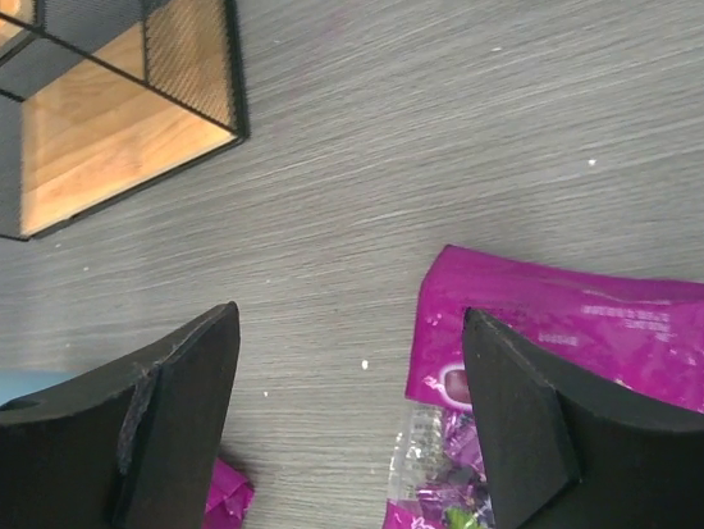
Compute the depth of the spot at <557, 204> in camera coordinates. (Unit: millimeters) 267 millimeters
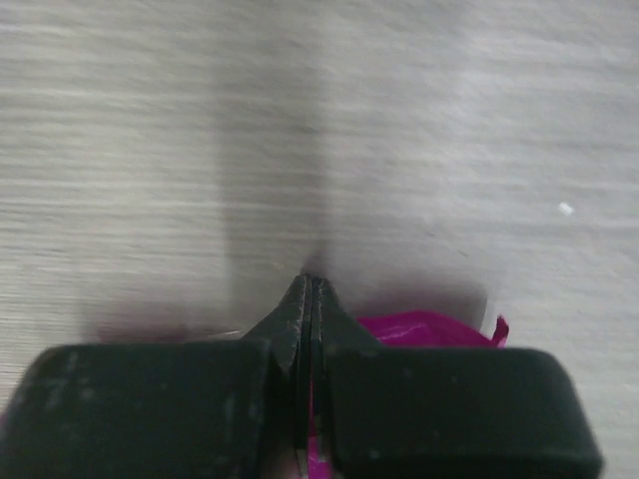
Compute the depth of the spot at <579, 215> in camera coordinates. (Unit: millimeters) 141 millimeters
